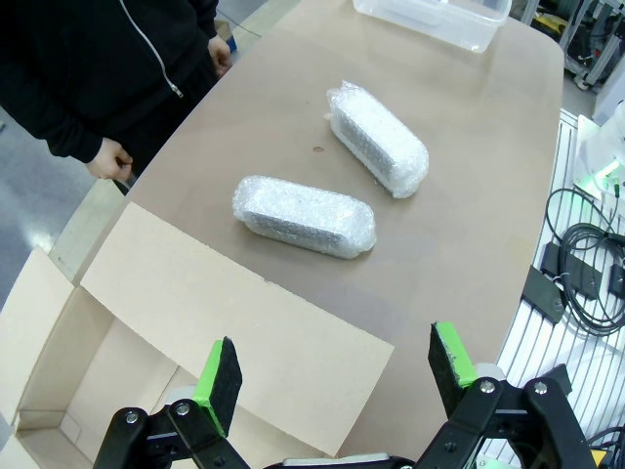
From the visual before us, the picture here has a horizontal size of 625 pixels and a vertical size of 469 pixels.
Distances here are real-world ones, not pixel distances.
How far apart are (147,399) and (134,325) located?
0.147 m

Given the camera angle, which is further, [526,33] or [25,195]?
[25,195]

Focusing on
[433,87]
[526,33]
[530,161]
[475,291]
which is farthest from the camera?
[526,33]

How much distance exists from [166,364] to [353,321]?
253 mm

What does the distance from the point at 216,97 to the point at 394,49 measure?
13.52 inches

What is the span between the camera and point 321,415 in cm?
29.9

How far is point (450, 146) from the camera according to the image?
20.16 inches

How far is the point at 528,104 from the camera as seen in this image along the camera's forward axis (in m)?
0.538

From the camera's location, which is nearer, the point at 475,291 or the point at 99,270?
the point at 99,270

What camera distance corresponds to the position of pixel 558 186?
0.641 meters

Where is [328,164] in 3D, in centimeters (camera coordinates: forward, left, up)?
(51.2, -2.4, 10.8)

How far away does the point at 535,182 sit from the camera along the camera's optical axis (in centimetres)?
48.2

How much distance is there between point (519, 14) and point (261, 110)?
236.8 cm

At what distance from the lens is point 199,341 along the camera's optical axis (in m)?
0.328

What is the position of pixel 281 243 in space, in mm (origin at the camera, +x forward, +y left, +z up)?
(474, 41, -7)

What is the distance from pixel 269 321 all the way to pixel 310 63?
1.561ft

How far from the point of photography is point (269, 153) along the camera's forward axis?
52.6 centimetres

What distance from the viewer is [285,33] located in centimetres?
62.8

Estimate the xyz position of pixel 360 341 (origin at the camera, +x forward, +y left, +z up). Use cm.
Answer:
(32.0, -4.6, -9.7)

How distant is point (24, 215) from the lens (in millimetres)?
1504

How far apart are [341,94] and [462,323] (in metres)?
0.348

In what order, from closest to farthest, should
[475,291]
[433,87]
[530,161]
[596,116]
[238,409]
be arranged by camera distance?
[238,409], [475,291], [530,161], [433,87], [596,116]

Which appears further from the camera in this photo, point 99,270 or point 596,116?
point 596,116
